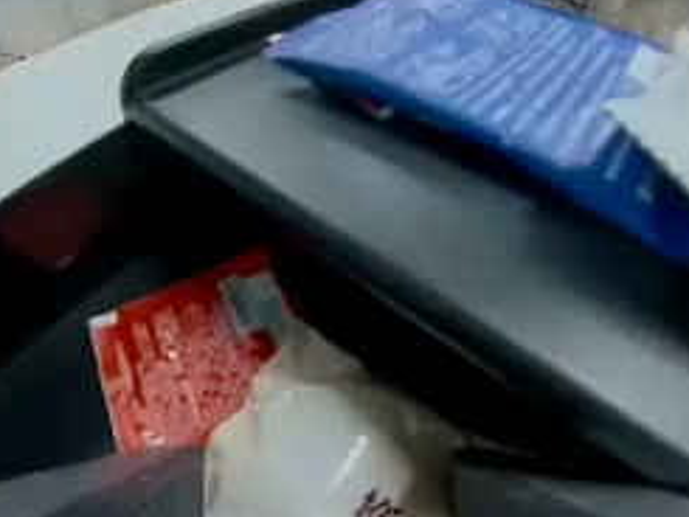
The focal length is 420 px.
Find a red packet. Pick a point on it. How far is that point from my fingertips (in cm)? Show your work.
Where the fingertips would meet: pixel (305, 442), depth: about 10.7 cm
Red packet: pixel (184, 349), depth: about 13.1 cm
Forward = object depth - fingertip depth = 13.1 - 10.7 = 2.4 cm
Right of the fingertips: about -4.1 cm
Down from the fingertips: about -1.9 cm
Straight-line distance = sqrt(forward^2 + right^2 + down^2) = sqrt(2.4^2 + (-4.1)^2 + (-1.9)^2) = 5.1 cm
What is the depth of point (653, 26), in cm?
250.6
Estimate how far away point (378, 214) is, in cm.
8.5
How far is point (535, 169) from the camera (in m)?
0.085
